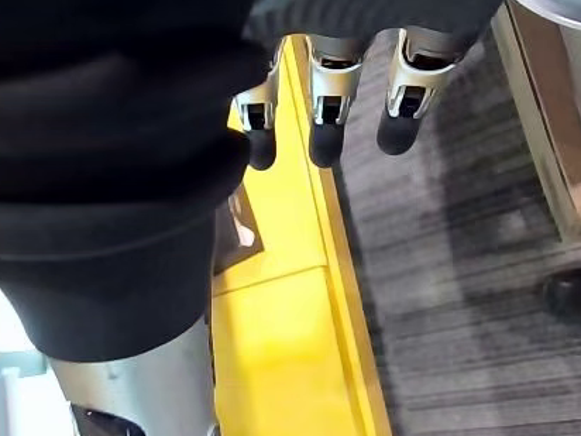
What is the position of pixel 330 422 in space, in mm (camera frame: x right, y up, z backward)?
(39, -195, -395)

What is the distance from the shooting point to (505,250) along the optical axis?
564 mm

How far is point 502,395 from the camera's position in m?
0.537

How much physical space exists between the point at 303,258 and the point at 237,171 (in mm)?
381

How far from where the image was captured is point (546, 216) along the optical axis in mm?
552

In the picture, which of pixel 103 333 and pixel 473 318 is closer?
pixel 103 333

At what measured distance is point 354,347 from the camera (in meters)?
0.411

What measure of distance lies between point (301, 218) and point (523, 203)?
0.302 m

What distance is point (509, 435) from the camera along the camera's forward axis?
0.525 m

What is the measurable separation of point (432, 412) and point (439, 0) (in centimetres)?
60.1

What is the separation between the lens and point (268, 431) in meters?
0.418

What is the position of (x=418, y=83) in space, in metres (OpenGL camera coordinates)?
(0.038, 0.039, -0.134)

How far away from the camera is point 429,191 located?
2.037 ft

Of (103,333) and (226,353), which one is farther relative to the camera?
(226,353)

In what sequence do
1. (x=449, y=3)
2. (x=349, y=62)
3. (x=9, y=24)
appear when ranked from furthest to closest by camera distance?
1. (x=349, y=62)
2. (x=449, y=3)
3. (x=9, y=24)

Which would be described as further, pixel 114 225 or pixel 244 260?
pixel 244 260

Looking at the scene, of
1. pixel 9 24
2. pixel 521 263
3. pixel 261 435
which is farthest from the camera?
pixel 521 263

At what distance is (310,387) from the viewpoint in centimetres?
41.0

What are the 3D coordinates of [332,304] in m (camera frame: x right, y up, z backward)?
(0.042, -0.086, -0.424)

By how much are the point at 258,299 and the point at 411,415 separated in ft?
0.981

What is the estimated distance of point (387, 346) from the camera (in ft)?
1.997

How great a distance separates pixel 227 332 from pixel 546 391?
389 millimetres

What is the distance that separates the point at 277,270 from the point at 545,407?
36.8 cm
